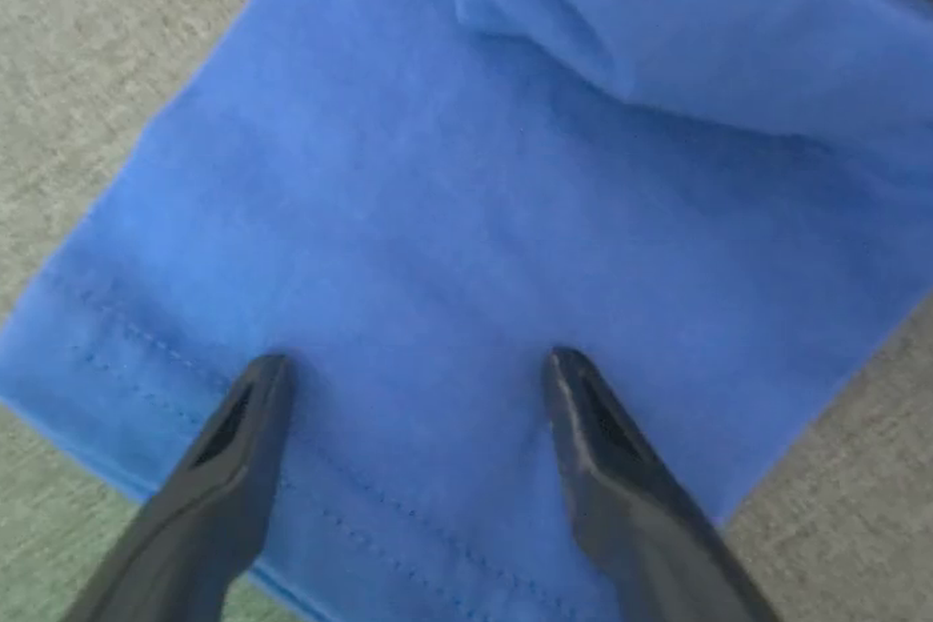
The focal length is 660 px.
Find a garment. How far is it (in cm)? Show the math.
Position in the image: (565, 117)
Endpoints: (241, 13), (789, 443)
Apparent span = √((789 - 241)² + (443 - 13)²) = 697 px
Physical span ≈ 11.0 cm
Distance = focal length × physical span / apparent span = 660 × 11.0 / 697 = 10.4 cm
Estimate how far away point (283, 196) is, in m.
0.102
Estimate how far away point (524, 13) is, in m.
0.094
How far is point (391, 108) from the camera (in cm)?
10.4
